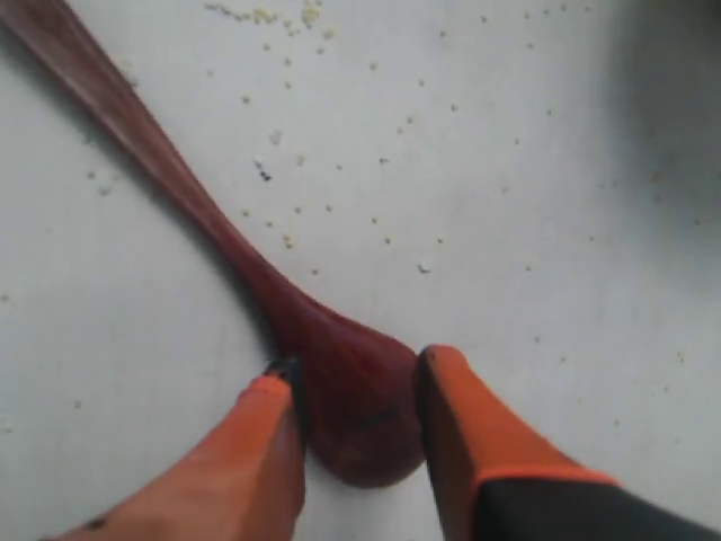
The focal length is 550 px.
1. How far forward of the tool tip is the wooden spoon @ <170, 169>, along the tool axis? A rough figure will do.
3cm
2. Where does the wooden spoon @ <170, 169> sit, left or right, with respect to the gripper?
left
